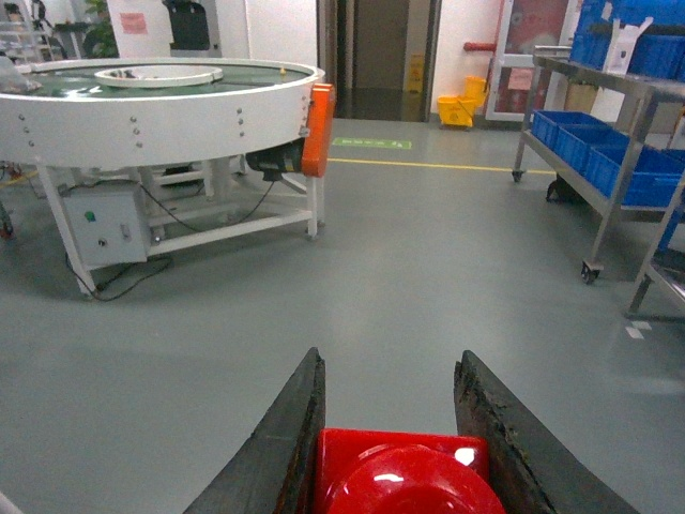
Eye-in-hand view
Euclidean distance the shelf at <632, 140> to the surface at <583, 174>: 0.54 m
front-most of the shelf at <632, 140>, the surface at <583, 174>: the shelf at <632, 140>
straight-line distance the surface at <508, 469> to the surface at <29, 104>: 1.91 m
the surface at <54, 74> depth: 2.20 m
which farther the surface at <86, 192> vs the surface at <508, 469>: the surface at <86, 192>
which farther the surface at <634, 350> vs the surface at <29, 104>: the surface at <634, 350>
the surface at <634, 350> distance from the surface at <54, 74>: 3.02 m
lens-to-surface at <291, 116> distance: 1.91 m
